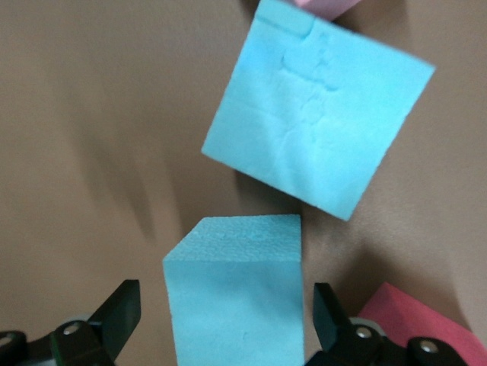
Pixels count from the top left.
1. Coming at the light blue block at pixel [320, 97] from the same side as the pink block at pixel [405, 318]: is that the right or left in the camera image?
right
2. When the wrist drifts right in the image from above the light blue block at pixel [320, 97], is it going toward or away from the pink block at pixel [405, 318]?
toward
3. With a gradient filter shading the upper part of the frame, which of the light blue block at pixel [320, 97] or the pink block at pixel [405, 318] receives heavier shading?
the light blue block
